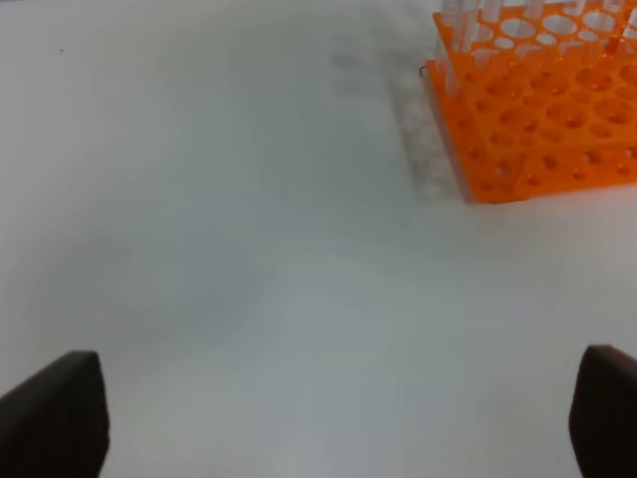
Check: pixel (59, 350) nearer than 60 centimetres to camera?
yes
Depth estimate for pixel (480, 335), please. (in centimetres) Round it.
39 centimetres
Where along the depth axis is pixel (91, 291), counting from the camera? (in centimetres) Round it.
41 centimetres
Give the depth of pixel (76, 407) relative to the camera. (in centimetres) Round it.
11 centimetres
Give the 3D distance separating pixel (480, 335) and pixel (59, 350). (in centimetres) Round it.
26 centimetres
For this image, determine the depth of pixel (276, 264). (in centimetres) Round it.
42 centimetres
